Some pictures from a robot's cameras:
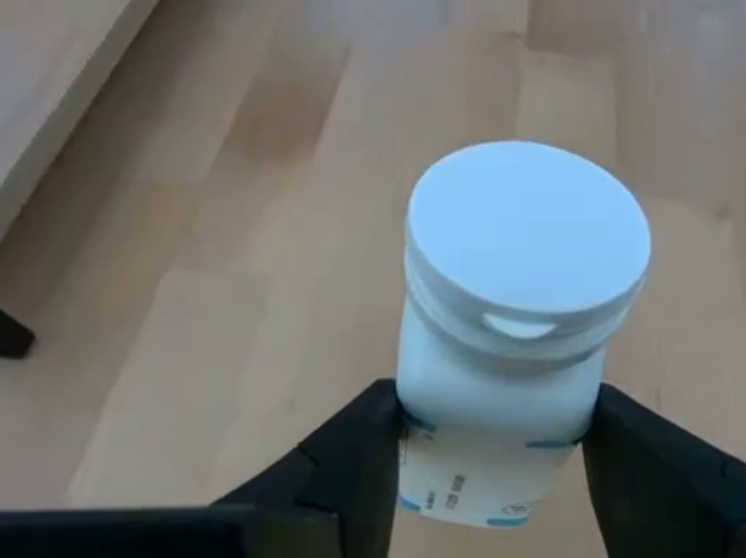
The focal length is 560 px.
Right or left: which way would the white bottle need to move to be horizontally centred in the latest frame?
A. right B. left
B.
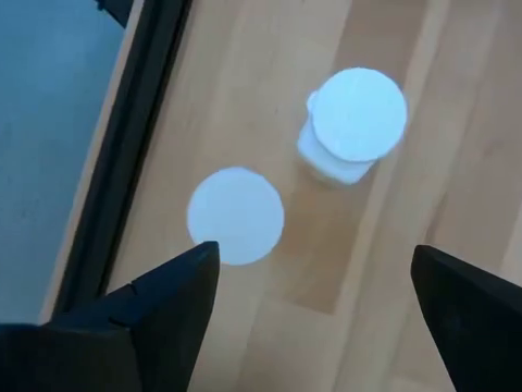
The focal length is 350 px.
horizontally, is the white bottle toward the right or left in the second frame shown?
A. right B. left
A.
